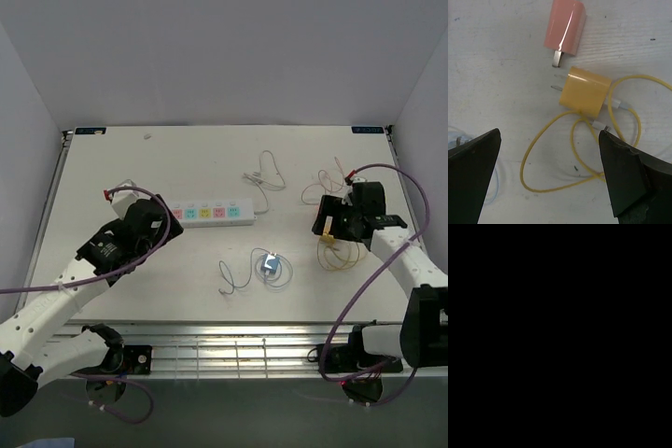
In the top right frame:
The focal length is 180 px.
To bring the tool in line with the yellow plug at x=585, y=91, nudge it right.
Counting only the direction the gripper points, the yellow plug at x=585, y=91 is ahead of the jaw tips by 4.7 centimeters.
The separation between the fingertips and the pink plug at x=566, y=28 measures 9.1 centimeters.
